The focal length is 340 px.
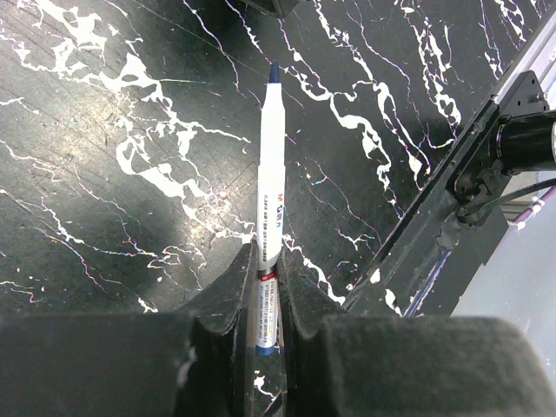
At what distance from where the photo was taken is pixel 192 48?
22.7cm

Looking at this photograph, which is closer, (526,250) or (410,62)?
(410,62)

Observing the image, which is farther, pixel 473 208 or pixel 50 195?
pixel 473 208

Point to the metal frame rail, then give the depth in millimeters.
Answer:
(486, 166), 370 millimeters

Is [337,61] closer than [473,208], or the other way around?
[337,61]

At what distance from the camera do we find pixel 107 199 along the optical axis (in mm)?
209

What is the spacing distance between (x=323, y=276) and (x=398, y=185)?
0.11m

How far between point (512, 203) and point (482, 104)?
0.427ft

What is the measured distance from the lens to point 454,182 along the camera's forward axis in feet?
1.15

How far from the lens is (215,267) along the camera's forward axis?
0.796ft

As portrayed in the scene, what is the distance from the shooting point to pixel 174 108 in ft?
0.73

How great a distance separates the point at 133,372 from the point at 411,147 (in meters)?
0.34

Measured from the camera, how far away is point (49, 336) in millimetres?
33

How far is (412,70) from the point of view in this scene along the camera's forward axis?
32.1 centimetres

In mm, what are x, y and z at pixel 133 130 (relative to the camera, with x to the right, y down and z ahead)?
(-87, -50, 213)

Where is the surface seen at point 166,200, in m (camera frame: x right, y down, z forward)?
(-0.070, -0.007, 0.225)

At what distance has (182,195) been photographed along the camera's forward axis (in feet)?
0.75

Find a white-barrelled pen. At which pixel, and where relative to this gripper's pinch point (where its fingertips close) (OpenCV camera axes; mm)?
[270,166], offset (1, -35, -28)

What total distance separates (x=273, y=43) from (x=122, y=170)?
14.4 centimetres
